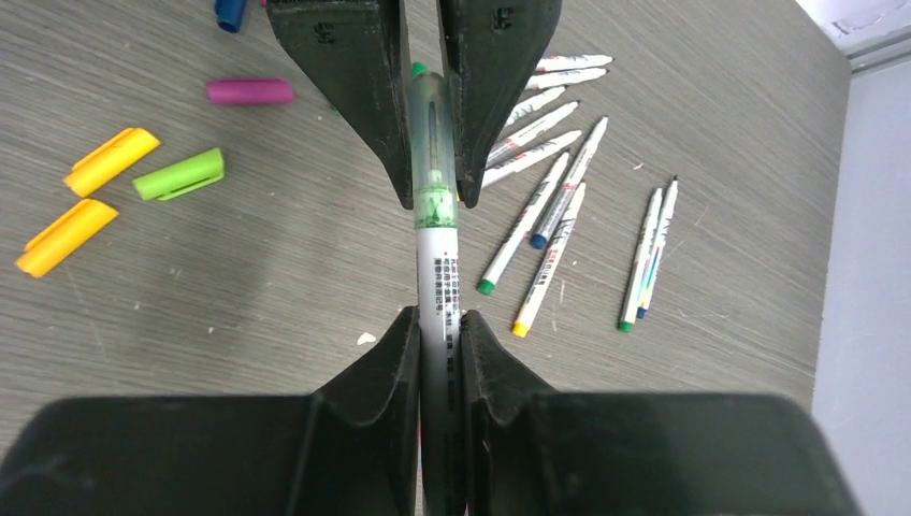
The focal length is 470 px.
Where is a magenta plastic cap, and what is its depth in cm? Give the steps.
Position in the image: (251, 90)
Endpoints: (207, 90), (292, 90)
Span in the image = 292 - 207 = 85 px
True span: about 4.2 cm
Depth = focal length * true span / span in the image = 470 * 4.2 / 85 = 23.2 cm
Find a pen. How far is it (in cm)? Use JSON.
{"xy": [548, 220], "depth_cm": 33.2}
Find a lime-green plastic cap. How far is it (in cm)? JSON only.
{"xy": [198, 171], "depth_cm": 22.9}
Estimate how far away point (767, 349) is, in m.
0.472
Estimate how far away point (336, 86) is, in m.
0.103
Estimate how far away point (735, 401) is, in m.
0.034
